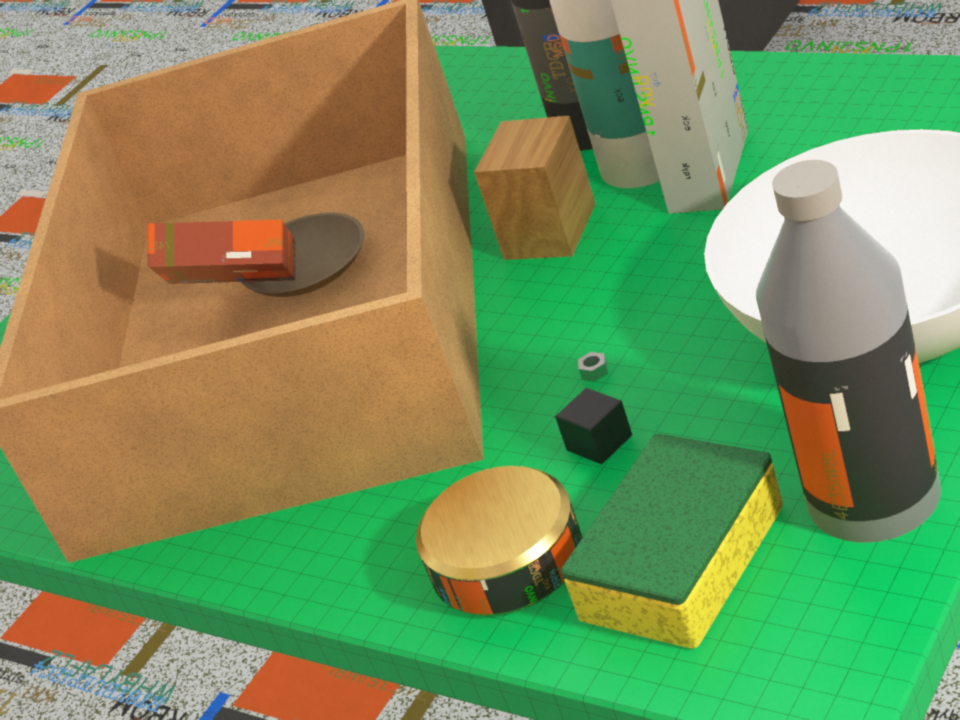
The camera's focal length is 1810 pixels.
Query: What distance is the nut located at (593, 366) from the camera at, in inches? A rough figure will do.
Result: 42 inches
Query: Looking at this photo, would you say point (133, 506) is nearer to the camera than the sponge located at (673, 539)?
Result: no
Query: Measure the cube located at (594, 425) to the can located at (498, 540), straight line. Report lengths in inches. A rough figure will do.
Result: 4 inches
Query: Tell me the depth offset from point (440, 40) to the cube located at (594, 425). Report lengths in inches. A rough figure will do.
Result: -88 inches
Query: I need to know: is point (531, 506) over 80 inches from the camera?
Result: no
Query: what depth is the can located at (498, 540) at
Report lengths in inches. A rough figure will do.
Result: 37 inches
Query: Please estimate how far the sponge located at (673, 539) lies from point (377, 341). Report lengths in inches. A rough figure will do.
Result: 8 inches
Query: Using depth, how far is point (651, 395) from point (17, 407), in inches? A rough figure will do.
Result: 14 inches
